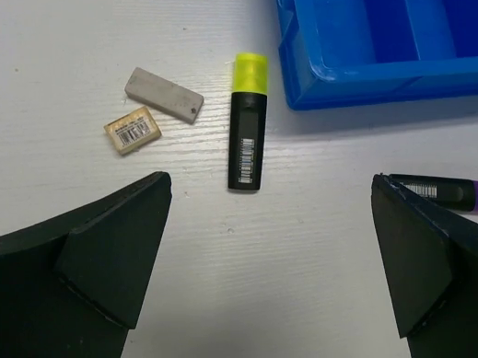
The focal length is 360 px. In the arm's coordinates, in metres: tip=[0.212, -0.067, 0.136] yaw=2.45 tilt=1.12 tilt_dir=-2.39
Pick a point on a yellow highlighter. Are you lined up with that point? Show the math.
Yellow highlighter: pixel (248, 132)
Going straight down, the gripper lands at: (234, 199)
Gap right in the image ~ 0.007 m
Gap up in the image ~ 0.048 m
Image right, in the arm's axes = (cos(yaw), sin(yaw)) = (cos(2.45), sin(2.45)) = (-0.770, 0.638)
Image up, in the arm's axes = (-sin(yaw), cos(yaw)) = (-0.638, -0.770)
Move = gap right * image right + gap up * image up = 0.007 * (-0.770, 0.638) + 0.048 * (-0.638, -0.770) = (-0.036, -0.032) m
Target = tip + move = (0.212, -0.067) + (-0.036, -0.032) = (0.176, -0.099) m
Length of the move = sqrt((-0.036)**2 + (-0.032)**2) = 0.048 m
Lined up (within 0.02 m)? 0.048 >= 0.02, so no
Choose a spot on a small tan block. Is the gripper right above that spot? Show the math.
Small tan block: pixel (133, 130)
Going straight down, the gripper lands at: (234, 199)
Gap right in the image ~ -0.074 m
Gap up in the image ~ 0.047 m
Image right, in the arm's axes = (cos(yaw), sin(yaw)) = (cos(2.45), sin(2.45)) = (-0.770, 0.638)
Image up, in the arm's axes = (-sin(yaw), cos(yaw)) = (-0.638, -0.770)
Move = gap right * image right + gap up * image up = -0.074 * (-0.770, 0.638) + 0.047 * (-0.638, -0.770) = (0.027, -0.083) m
Target = tip + move = (0.212, -0.067) + (0.027, -0.083) = (0.239, -0.150) m
Length of the move = sqrt(0.027**2 + (-0.083)**2) = 0.087 m
Lined up (within 0.02 m)? 0.087 >= 0.02, so no
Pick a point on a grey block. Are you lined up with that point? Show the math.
Grey block: pixel (164, 93)
Going straight down, the gripper lands at: (234, 199)
Gap right in the image ~ -0.056 m
Gap up in the image ~ 0.078 m
Image right, in the arm's axes = (cos(yaw), sin(yaw)) = (cos(2.45), sin(2.45)) = (-0.770, 0.638)
Image up, in the arm's axes = (-sin(yaw), cos(yaw)) = (-0.638, -0.770)
Move = gap right * image right + gap up * image up = -0.056 * (-0.770, 0.638) + 0.078 * (-0.638, -0.770) = (-0.007, -0.096) m
Target = tip + move = (0.212, -0.067) + (-0.007, -0.096) = (0.205, -0.163) m
Length of the move = sqrt((-0.007)**2 + (-0.096)**2) = 0.096 m
Lined up (within 0.02 m)? 0.096 >= 0.02, so no
